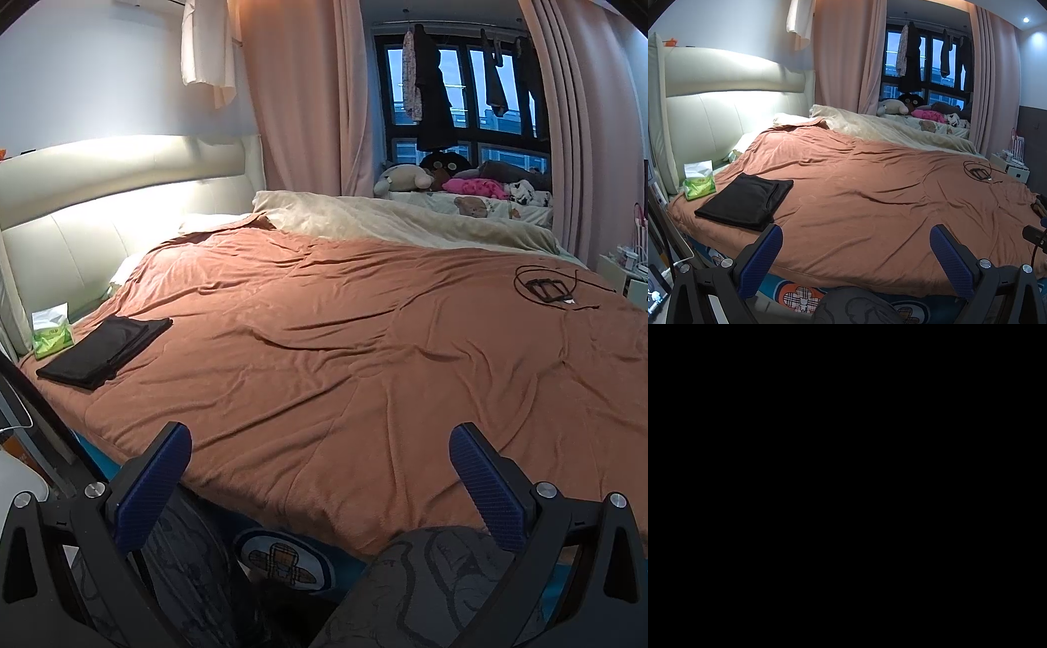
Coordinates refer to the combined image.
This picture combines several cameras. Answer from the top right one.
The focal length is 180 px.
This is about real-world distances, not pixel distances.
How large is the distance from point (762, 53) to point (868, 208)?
4.190 feet

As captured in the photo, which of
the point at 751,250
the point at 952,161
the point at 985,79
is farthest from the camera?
the point at 985,79

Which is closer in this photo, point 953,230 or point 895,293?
point 895,293

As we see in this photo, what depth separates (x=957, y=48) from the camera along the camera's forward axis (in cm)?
166.8

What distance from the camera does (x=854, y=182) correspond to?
670 mm

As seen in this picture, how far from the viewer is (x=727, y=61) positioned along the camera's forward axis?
697 millimetres

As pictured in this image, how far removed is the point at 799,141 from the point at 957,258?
0.942 meters

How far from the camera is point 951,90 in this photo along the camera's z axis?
80.22 inches

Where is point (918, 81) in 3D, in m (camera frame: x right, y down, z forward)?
(0.864, -1.005, 1.910)

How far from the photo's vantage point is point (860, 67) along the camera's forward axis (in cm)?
157.5

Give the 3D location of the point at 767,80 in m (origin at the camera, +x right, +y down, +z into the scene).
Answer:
(-0.578, -0.599, 1.089)

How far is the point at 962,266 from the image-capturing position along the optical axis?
5.9cm

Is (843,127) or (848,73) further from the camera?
(848,73)

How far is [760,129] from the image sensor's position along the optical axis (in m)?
0.984

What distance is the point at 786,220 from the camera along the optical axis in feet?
1.384

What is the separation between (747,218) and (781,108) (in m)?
1.072

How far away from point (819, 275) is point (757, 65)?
1.238 meters
